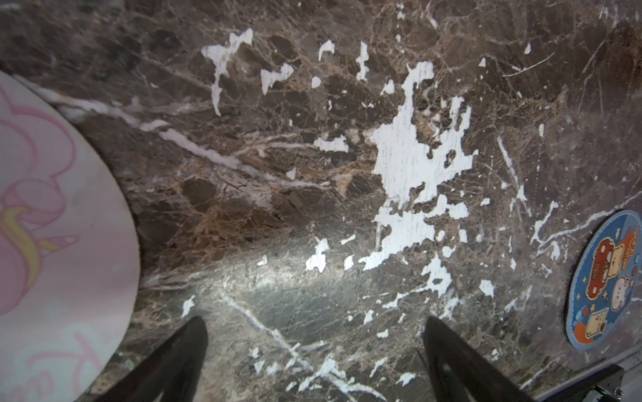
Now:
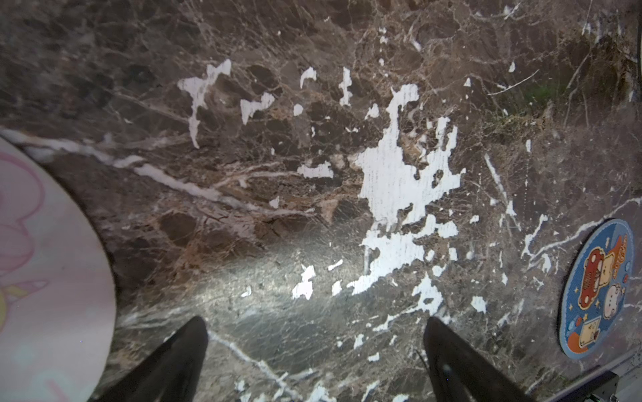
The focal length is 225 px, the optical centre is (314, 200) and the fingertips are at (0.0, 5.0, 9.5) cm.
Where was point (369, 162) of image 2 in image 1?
[383, 138]
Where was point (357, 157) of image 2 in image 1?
[372, 133]
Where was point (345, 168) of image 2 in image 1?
[360, 143]
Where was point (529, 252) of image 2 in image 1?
[538, 239]
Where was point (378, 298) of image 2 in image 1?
[389, 275]
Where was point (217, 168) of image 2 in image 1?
[237, 136]
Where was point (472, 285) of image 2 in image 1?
[481, 269]
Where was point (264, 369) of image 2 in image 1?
[277, 337]
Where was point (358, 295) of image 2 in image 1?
[370, 271]
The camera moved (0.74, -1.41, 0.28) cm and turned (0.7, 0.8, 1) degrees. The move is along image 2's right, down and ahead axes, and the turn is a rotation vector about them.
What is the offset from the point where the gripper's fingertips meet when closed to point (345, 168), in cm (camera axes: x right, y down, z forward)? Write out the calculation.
Match in image 1: (360, 143)
Lens distortion: small, but non-square pixels can throw off triangulation
Depth ~ 14.5 cm
Right of the camera ~ 2.0 cm
Down from the camera ~ -1.9 cm
Offset = (right, down, depth) - fingertips = (2.0, -1.9, 14.5) - (0.0, 5.0, 9.5) = (2.0, -6.9, 5.0) cm
Between the fingers? no
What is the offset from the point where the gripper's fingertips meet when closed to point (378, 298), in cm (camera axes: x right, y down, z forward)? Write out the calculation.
Match in image 1: (389, 275)
Lens distortion: small, but non-square pixels can throw off triangulation
Depth ~ 17.0 cm
Right of the camera ~ 4.8 cm
Down from the camera ~ 7.0 cm
Offset = (right, down, depth) - fingertips = (4.8, 7.0, 17.0) - (0.0, 5.0, 9.5) = (4.8, 2.0, 7.5) cm
Between the fingers? no
